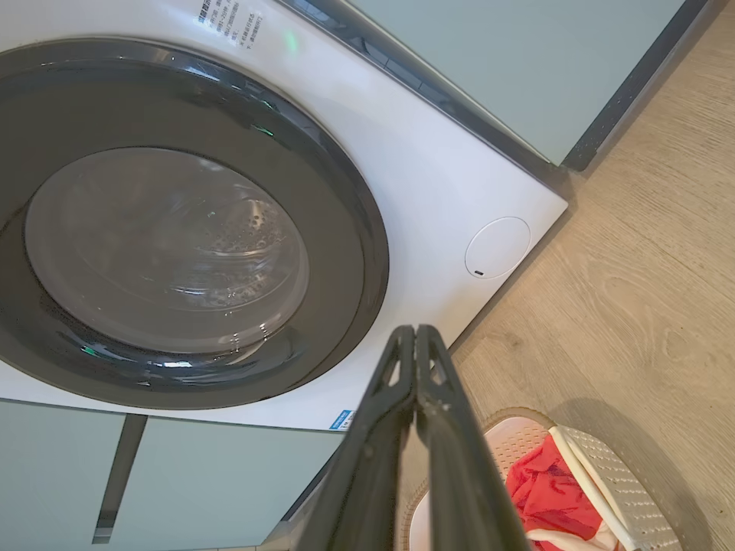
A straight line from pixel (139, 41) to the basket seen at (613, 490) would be 57.2 cm long.
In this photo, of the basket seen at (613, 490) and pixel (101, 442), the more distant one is pixel (101, 442).
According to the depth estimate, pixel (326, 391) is 69.5 cm from the camera.
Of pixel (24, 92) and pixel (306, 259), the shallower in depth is pixel (24, 92).
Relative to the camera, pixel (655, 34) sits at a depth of 43.9 cm.
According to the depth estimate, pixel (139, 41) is 33.6 cm from the camera.
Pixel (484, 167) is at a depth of 49.0 cm.
